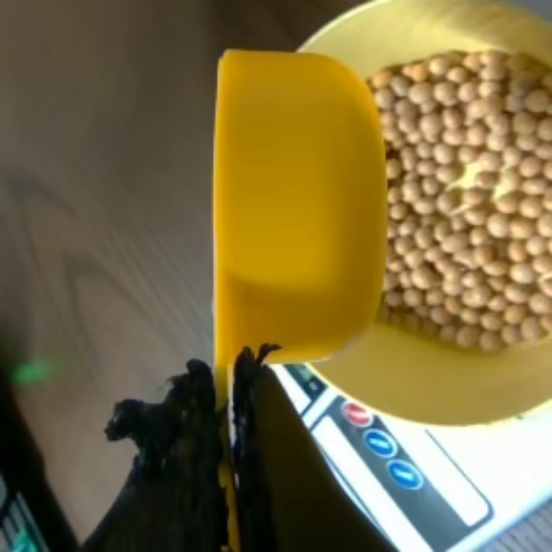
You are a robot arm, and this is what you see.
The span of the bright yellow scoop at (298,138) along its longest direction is 5.7 cm.
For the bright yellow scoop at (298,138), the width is 3.1 cm.
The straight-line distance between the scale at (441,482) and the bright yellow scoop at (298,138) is 18.6 cm.
